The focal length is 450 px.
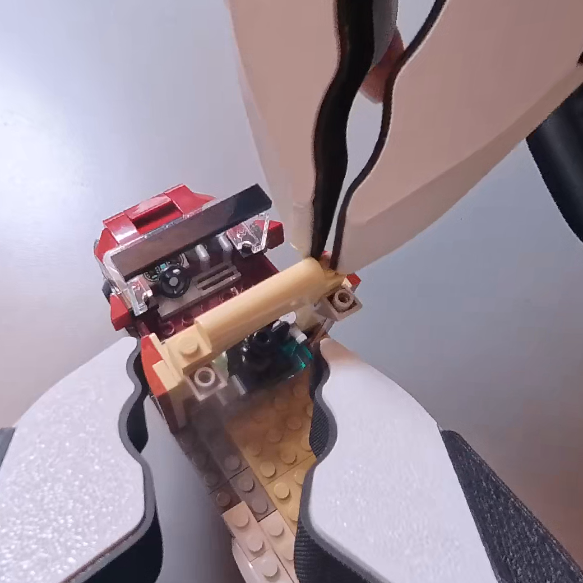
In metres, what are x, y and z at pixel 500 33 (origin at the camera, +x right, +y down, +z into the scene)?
(0.029, -0.036, 0.080)

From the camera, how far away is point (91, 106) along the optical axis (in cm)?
22.6

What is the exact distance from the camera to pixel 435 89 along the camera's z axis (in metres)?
0.085

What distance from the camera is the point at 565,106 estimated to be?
9.77 inches

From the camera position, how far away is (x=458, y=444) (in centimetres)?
9.0

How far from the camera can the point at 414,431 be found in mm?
92

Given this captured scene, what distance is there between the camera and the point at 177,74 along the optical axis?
9.64 inches

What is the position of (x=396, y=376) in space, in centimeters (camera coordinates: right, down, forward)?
(4.1, 3.7, 18.4)

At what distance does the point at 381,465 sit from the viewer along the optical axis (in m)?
0.082

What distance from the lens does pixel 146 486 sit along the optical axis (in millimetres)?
71

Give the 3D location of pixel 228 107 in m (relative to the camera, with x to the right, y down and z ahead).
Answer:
(-0.033, -0.085, 0.240)

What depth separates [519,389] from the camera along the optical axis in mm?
190
